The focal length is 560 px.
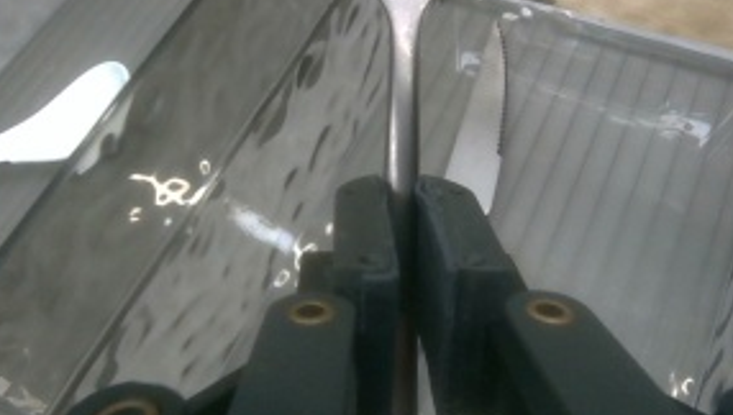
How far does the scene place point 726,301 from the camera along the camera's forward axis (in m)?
0.196

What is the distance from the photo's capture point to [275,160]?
0.597 feet

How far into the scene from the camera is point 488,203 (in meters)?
0.220

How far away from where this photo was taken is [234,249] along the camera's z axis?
0.593ft

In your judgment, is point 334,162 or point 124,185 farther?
point 334,162

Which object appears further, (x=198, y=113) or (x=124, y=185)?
(x=198, y=113)

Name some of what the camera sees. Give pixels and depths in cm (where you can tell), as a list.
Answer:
- metal utensil (401, 32)
- serrated knife (475, 119): 23.9 cm

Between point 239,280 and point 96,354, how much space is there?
67mm

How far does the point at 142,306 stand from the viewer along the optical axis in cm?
14.7

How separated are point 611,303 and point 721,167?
0.239ft

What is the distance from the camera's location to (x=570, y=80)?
9.54 inches

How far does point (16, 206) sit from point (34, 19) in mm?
111

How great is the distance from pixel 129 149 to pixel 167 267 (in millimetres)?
54

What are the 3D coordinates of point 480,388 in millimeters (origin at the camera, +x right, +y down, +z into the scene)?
(15, 23, 74)

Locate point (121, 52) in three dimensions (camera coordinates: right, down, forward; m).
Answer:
(-0.126, -0.080, 0.279)

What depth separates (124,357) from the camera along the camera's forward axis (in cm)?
14.8

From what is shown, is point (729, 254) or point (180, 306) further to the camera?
point (729, 254)

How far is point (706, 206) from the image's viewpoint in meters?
0.213
